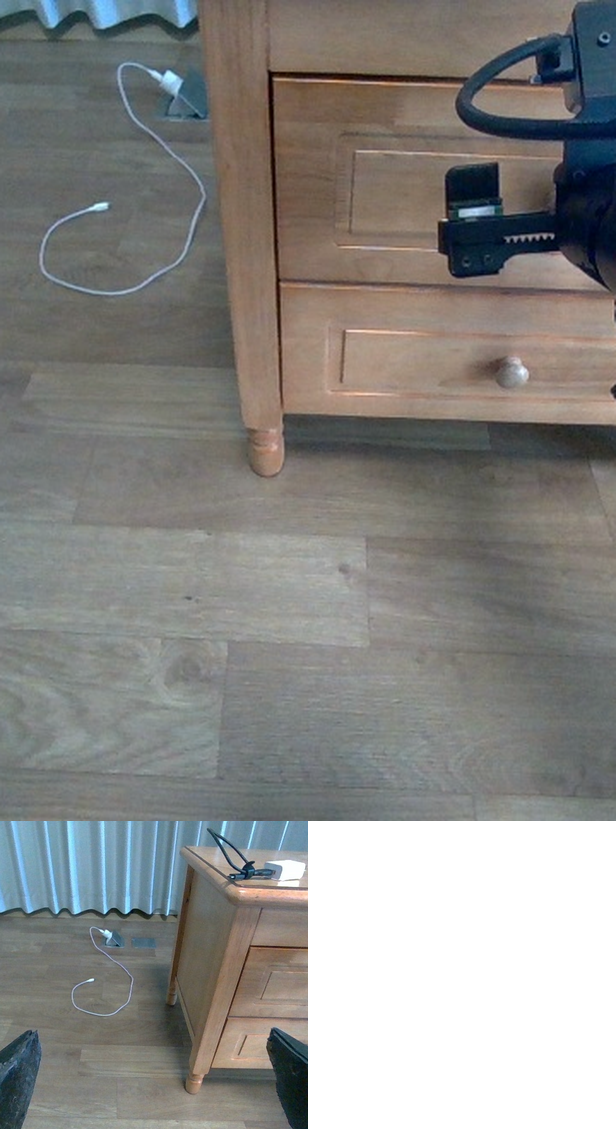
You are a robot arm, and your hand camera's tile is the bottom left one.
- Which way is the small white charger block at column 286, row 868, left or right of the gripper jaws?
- Hmm, right.
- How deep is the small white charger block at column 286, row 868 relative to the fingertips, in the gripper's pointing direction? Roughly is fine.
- 36 centimeters along the approach axis.
